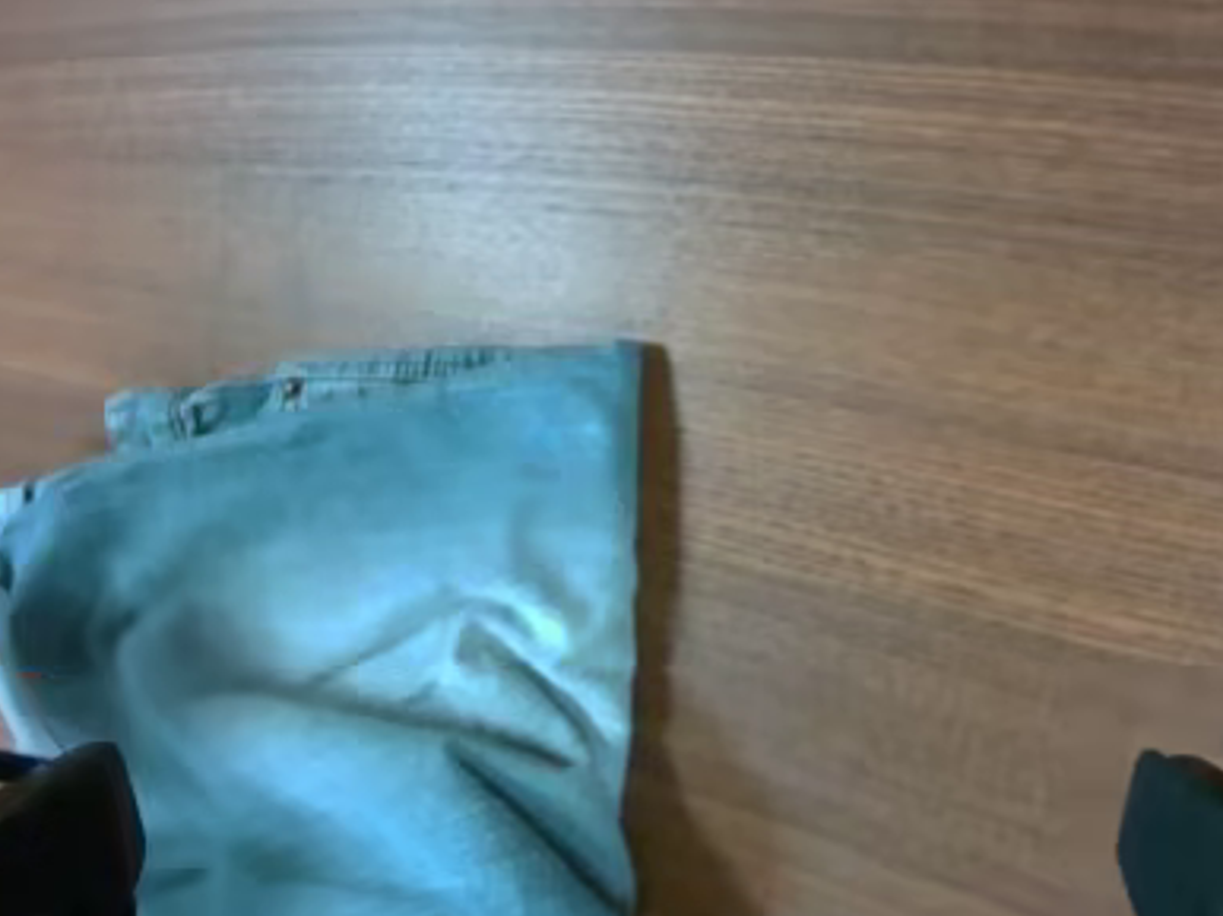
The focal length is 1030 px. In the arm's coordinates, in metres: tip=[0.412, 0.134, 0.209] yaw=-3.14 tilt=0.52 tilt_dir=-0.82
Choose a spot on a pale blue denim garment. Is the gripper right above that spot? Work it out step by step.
Pale blue denim garment: pixel (299, 600)
Spot straight below the gripper: (930, 504)
Gap right in the picture ≈ -0.226 m
Gap up in the picture ≈ -0.049 m
Picture right, in the arm's axes = (cos(yaw), sin(yaw)) = (cos(-3.14), sin(-3.14)) = (-1.000, -0.002)
Picture up, in the arm's axes = (-sin(yaw), cos(yaw)) = (0.002, -1.000)
Move = gap right · picture right + gap up · picture up = -0.226 · (-1.000, -0.002) + (-0.049) · (0.002, -1.000) = (0.226, 0.049) m
Target = tip + move = (0.412, 0.134) + (0.226, 0.049) = (0.638, 0.183) m
Length of the move = √(0.226² + 0.049²) = 0.231 m
Lined up (within 0.02 m)? 0.231 ≥ 0.02, so no
